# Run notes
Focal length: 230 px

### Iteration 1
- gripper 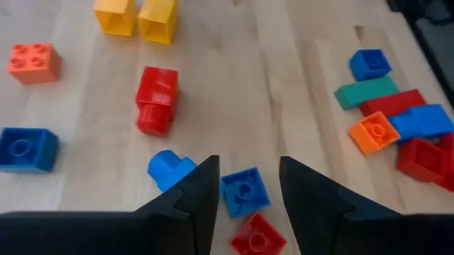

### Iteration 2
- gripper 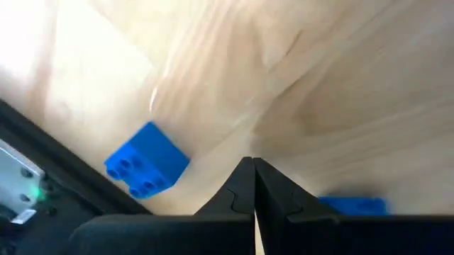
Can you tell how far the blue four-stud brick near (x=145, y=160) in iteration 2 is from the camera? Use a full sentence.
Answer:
Looking through the camera, the blue four-stud brick near (x=145, y=160) in iteration 2 is about 11.4 centimetres away.
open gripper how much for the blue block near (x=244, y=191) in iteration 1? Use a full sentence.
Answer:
The real width of the blue block near (x=244, y=191) in iteration 1 is roughly 3.4 centimetres.
